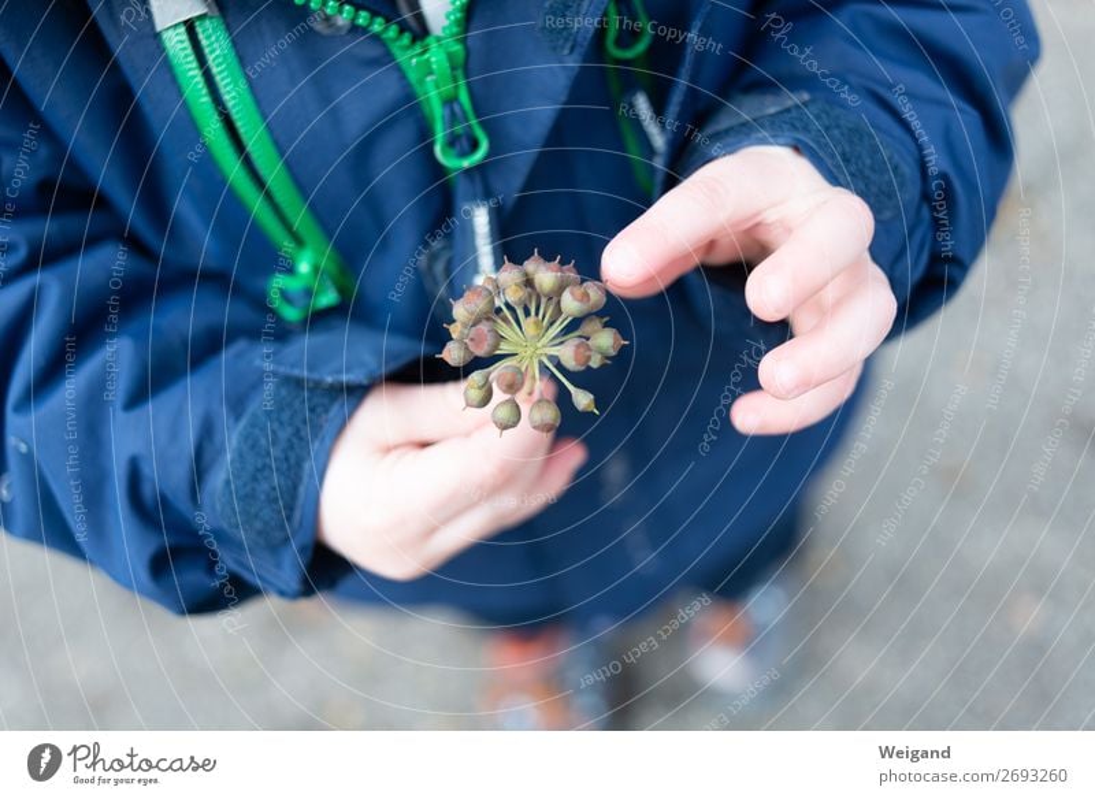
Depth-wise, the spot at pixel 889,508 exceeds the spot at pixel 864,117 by 20 cm.
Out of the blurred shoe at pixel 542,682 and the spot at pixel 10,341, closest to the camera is the spot at pixel 10,341.
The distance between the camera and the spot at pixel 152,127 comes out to 52 cm.
